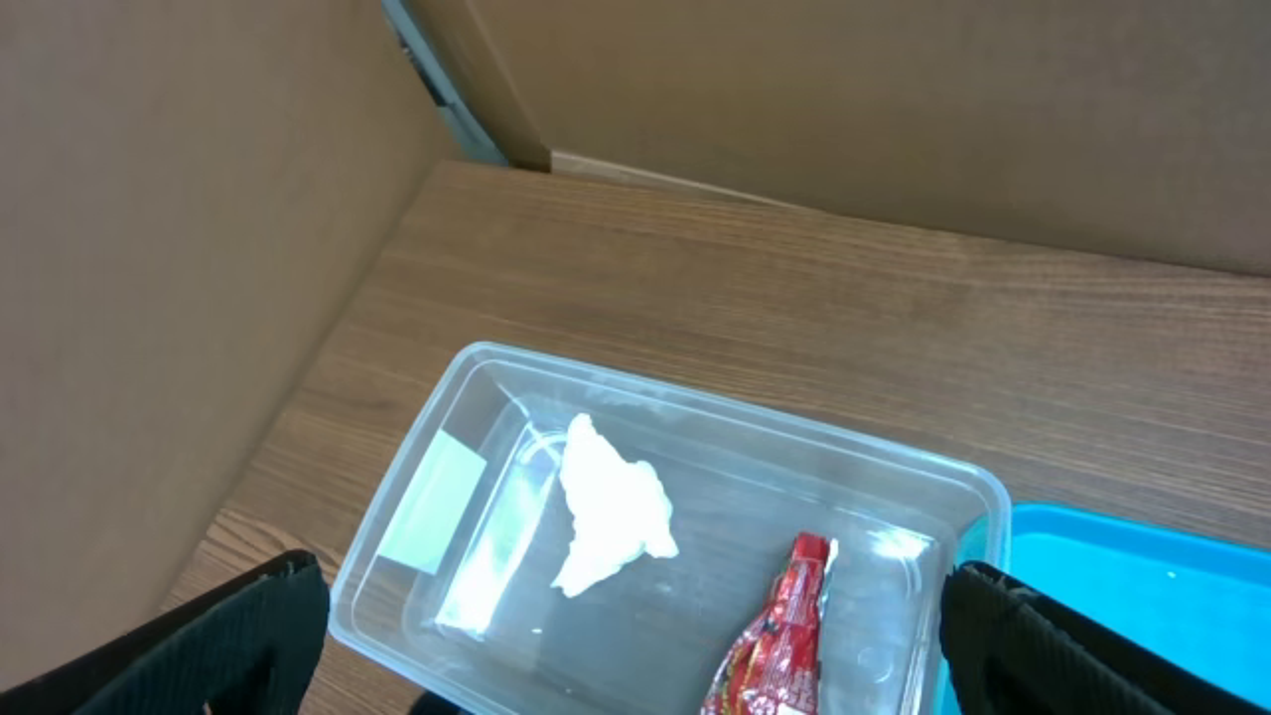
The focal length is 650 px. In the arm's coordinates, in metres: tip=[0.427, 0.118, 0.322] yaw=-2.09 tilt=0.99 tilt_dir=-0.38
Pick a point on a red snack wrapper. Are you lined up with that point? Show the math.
Red snack wrapper: at (765, 682)
Where the gripper would land if it went straight down: (748, 687)
Offset right in the picture ≈ 0.009 m
Offset up in the picture ≈ 0.003 m
Picture right, in the arm's axes = (cos(yaw), sin(yaw)) = (cos(-2.09), sin(-2.09)) = (-0.496, -0.868)
Picture up, in the arm's axes = (-sin(yaw), cos(yaw)) = (0.868, -0.496)
Move = offset right × picture right + offset up × picture up = 0.009 × (-0.496, -0.868) + 0.003 × (0.868, -0.496) = (-0.002, -0.009) m
New position = tip + move = (0.427, 0.118) + (-0.002, -0.009) = (0.425, 0.109) m
Length of the move = √((-0.002)² + (-0.009)²) = 0.009 m
Lined up (within 0.02 m)? 0.009 < 0.02, so yes
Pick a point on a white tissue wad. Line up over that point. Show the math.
White tissue wad: at (616, 497)
Where the gripper would land if it went straight down: (748, 687)
Offset right in the picture ≈ -0.071 m
Offset up in the picture ≈ 0.104 m
Picture right, in the arm's axes = (cos(yaw), sin(yaw)) = (cos(-2.09), sin(-2.09)) = (-0.496, -0.868)
Picture up, in the arm's axes = (-sin(yaw), cos(yaw)) = (0.868, -0.496)
Move = offset right × picture right + offset up × picture up = -0.071 × (-0.496, -0.868) + 0.104 × (0.868, -0.496) = (0.125, 0.010) m
New position = tip + move = (0.427, 0.118) + (0.125, 0.010) = (0.552, 0.128) m
Length of the move = √(0.125² + 0.010²) = 0.125 m
Lined up already (within 0.02 m)? 0.125 ≥ 0.02, so no
